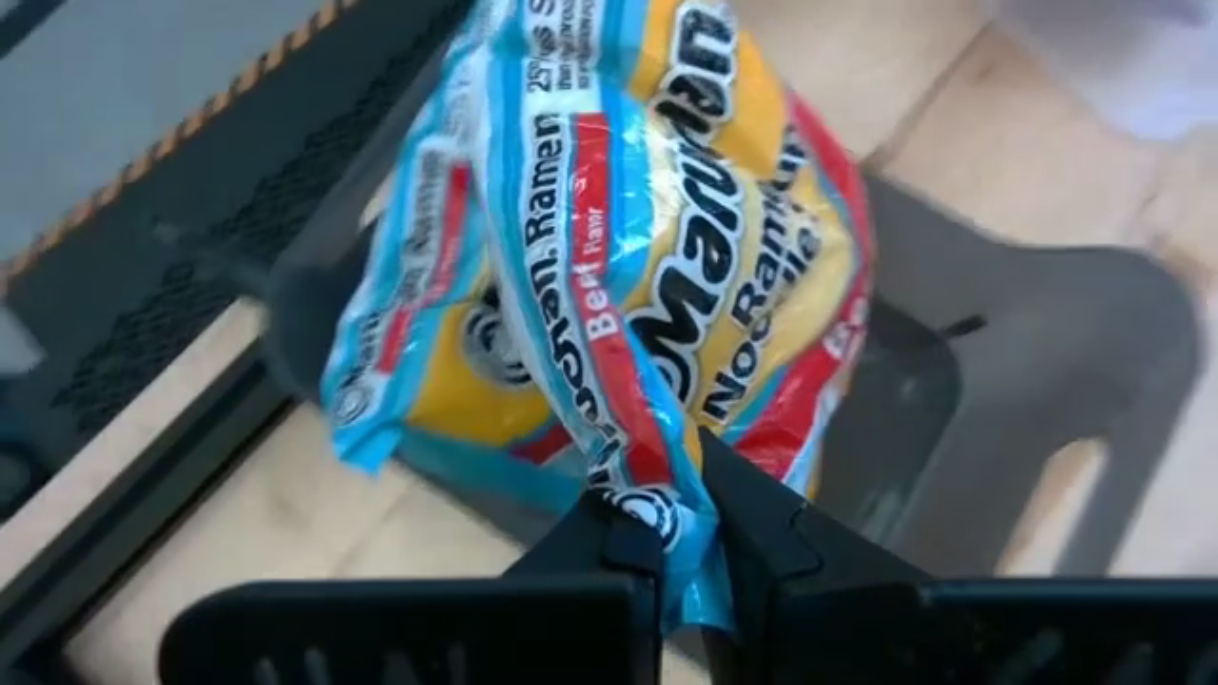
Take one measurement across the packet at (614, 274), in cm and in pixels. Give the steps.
Physical size ≈ 11.2 cm
Endpoints: (397, 168), (845, 387)
Size in pixels = √((845 - 397)² + (387 - 168)²) = 499 px
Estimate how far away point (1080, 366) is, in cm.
16.8
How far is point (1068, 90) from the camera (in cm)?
24.6
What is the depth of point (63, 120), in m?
1.153
